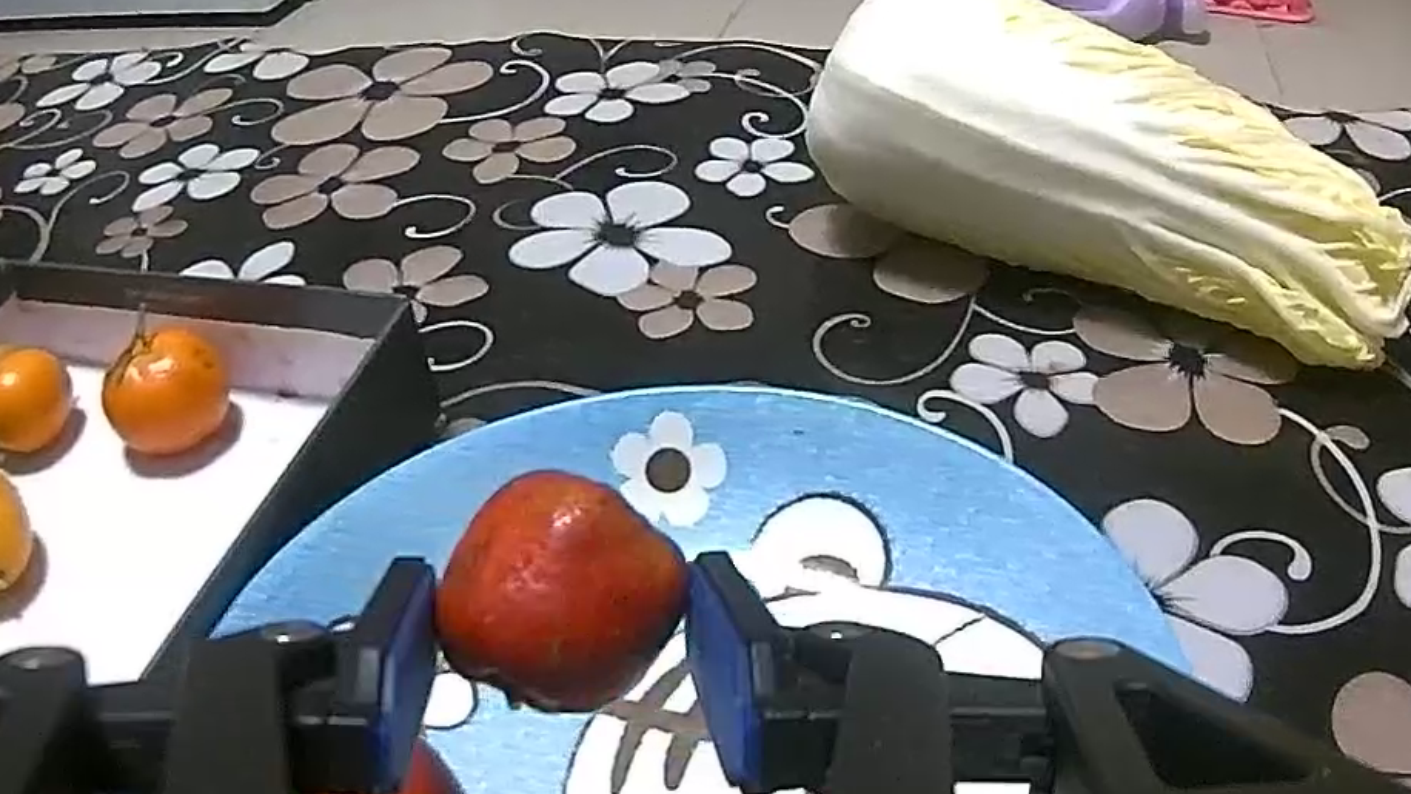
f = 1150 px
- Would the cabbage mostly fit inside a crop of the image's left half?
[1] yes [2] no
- [2] no
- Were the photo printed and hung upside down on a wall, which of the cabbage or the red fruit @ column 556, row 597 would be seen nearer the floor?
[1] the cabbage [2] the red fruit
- [1] the cabbage
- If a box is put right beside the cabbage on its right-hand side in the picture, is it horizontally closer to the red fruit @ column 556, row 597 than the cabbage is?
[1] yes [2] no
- [2] no
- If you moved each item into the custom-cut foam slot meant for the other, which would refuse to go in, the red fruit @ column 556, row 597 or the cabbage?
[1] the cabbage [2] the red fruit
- [1] the cabbage
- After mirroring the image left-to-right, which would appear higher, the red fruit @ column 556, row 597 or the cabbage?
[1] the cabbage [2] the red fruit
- [1] the cabbage
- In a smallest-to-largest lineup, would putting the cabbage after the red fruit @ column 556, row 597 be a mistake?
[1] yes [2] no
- [2] no
